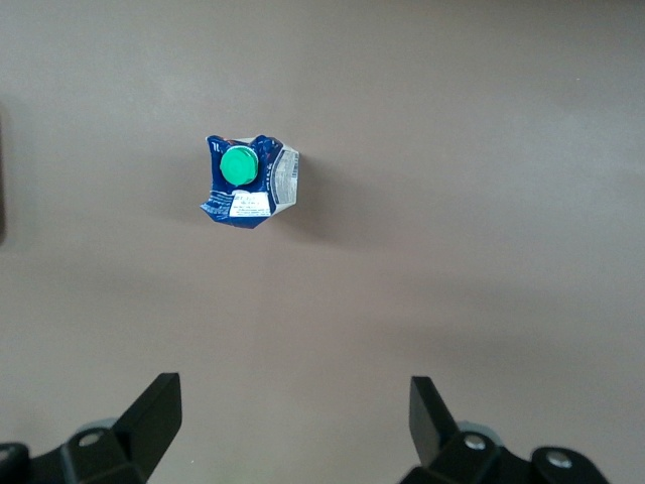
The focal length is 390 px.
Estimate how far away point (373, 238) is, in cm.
54.0
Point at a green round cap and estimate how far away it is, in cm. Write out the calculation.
Pixel: (238, 165)
Endpoints: (239, 145), (239, 185)
Apparent size = 185 - 145 = 40 px
Actual size ~ 3.3 cm
Distance = focal length * actual size / apparent size = 390 * 3.3 / 40 = 32.2 cm
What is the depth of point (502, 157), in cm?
51.4
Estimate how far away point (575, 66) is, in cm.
49.0
